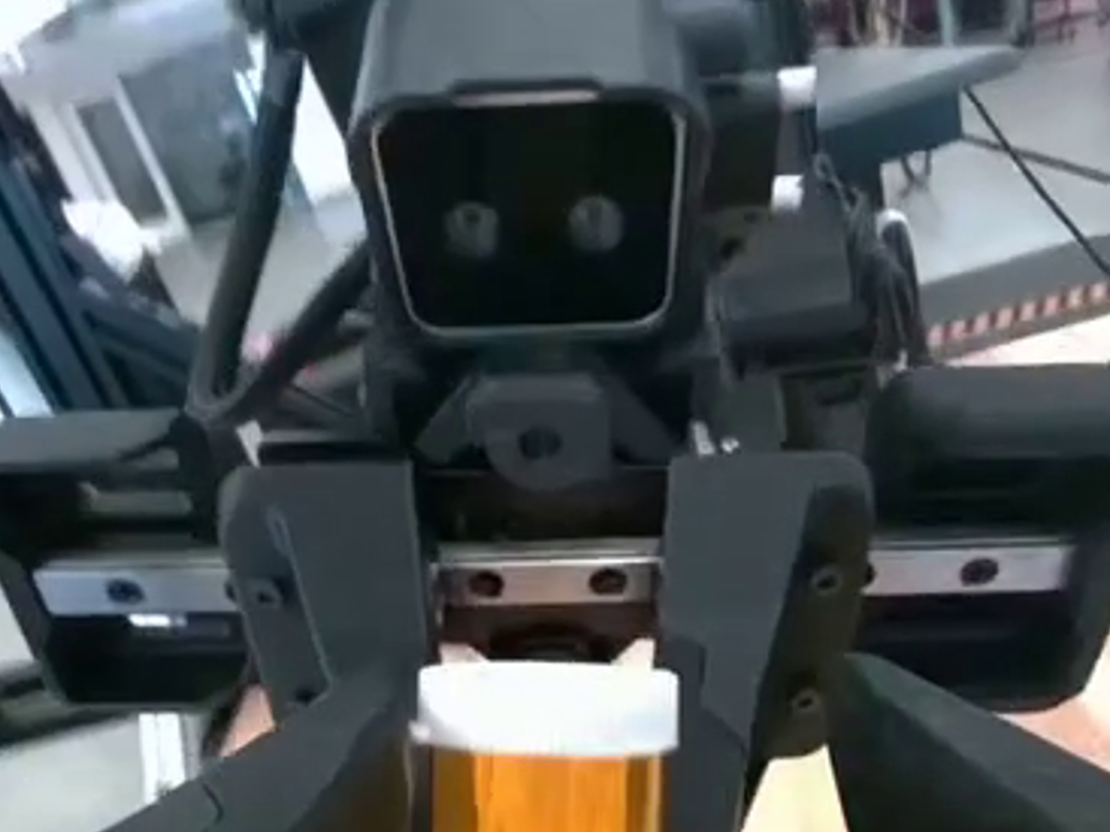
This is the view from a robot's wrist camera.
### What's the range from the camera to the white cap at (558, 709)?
~9cm

